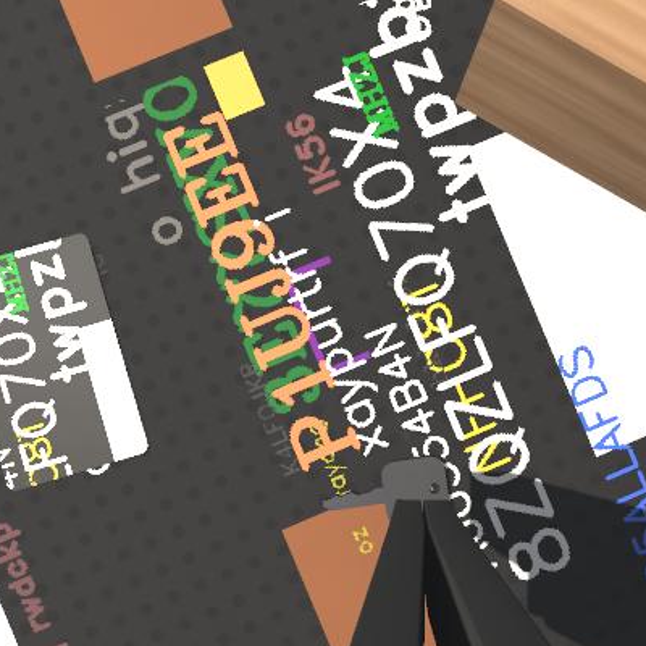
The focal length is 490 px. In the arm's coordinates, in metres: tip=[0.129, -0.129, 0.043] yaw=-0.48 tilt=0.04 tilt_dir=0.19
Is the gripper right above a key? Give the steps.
Key: at (398, 485)
Where the gripper would land: (407, 476)
Gap right in the picture ≈ -0.003 m
Gap up in the picture ≈ -0.003 m
Picture right, in the arm's axes = (cos(yaw), sin(yaw)) = (cos(-0.48), sin(-0.48)) = (0.887, -0.462)
Picture up, in the arm's axes = (-sin(yaw), cos(yaw)) = (0.462, 0.887)
Move = gap right * picture right + gap up * picture up = -0.003 * (0.887, -0.462) + (-0.003) * (0.462, 0.887) = (-0.004, -0.001) m
Target = tip + move = (0.129, -0.129) + (-0.004, -0.001) = (0.125, -0.130) m
Distance to move = sqrt((-0.004)^2 + (-0.001)^2) = 0.004 m
Lined up (within 0.02 m)? 0.004 < 0.02, so yes
